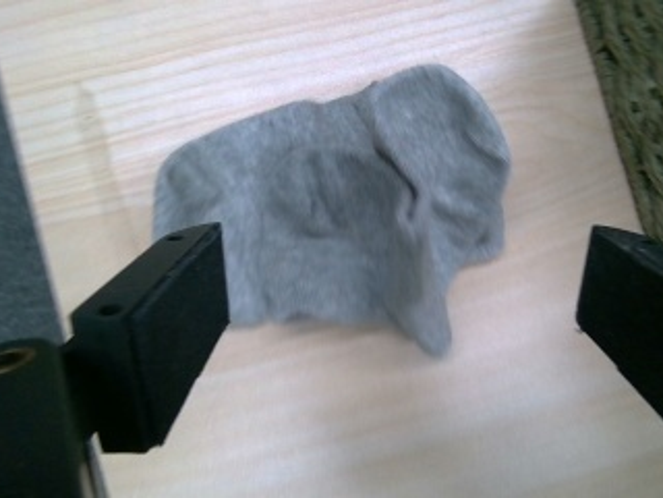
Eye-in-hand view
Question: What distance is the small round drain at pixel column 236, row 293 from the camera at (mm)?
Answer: I can't answer that: there isn't a small round drain in the photo.

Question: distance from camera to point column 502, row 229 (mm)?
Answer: 182 mm from the camera.

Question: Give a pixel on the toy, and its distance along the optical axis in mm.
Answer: I can't see the toy here.

